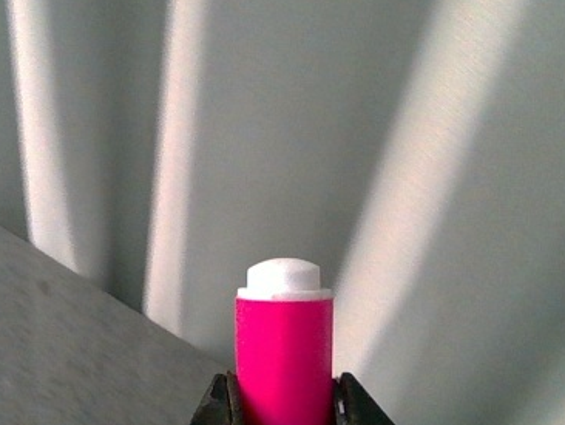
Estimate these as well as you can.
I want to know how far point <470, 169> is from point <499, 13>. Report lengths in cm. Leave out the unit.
6.7

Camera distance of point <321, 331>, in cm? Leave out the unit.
9.2

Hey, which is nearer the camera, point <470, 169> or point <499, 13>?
point <499, 13>

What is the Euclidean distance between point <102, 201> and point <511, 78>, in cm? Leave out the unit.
29.0

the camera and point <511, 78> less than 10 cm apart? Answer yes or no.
No.

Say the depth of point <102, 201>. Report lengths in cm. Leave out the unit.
43.4

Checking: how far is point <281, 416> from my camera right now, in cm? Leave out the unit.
8.8

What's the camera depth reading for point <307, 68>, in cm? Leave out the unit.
30.9

